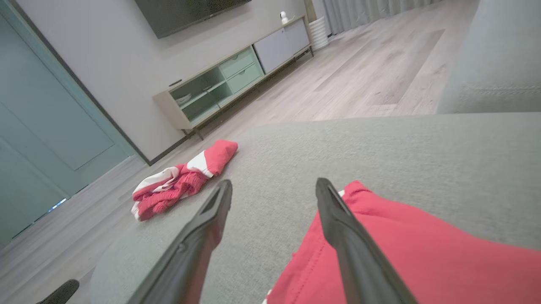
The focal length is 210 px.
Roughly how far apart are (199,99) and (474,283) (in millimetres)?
2115

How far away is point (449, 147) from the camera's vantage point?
20.5 centimetres

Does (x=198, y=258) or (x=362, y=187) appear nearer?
(x=198, y=258)

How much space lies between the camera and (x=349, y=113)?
44.78 inches

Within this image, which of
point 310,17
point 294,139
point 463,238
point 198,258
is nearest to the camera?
point 198,258

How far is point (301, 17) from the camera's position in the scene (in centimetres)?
248.2

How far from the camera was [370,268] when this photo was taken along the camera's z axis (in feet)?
0.197

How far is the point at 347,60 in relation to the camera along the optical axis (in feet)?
6.343

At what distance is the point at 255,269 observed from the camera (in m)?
0.195

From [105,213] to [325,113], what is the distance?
5.841ft

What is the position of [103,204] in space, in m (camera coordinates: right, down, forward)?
(-1.443, 0.306, 1.761)

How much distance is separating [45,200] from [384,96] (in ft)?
10.582

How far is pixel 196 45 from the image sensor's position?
6.764 ft

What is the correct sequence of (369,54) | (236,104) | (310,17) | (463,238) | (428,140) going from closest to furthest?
(463,238) → (428,140) → (369,54) → (236,104) → (310,17)

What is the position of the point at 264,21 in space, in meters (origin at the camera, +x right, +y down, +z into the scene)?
(-0.083, -1.812, 2.516)

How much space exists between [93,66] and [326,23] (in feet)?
10.949

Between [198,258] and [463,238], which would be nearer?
[198,258]

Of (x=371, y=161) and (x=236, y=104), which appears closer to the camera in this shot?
(x=371, y=161)

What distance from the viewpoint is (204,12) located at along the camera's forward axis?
1.980 metres

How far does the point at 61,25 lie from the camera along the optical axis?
141.8 cm

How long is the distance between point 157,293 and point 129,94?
87.01 inches

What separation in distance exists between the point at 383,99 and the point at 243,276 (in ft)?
3.921

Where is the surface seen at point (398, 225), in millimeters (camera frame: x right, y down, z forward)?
(90, 40, 146)
